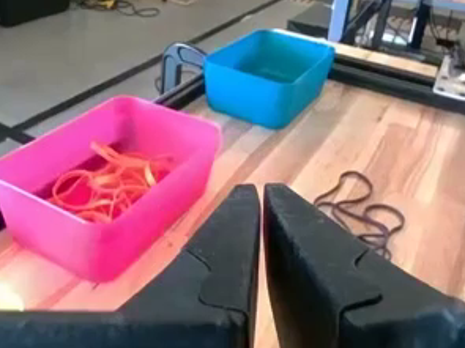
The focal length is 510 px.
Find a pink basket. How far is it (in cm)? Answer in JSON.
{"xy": [131, 125], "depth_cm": 54.4}
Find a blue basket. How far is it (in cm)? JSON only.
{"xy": [248, 92], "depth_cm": 62.9}
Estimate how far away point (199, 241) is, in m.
0.08
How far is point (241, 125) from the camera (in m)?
0.65
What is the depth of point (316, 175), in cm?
55.7
